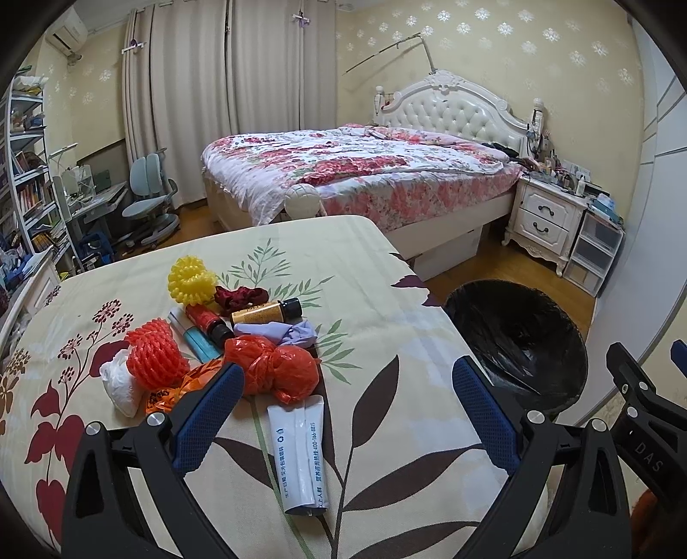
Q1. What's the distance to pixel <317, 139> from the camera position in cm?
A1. about 168.9 cm

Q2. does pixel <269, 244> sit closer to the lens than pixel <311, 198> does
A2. yes

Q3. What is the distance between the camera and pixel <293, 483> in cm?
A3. about 12.2 cm

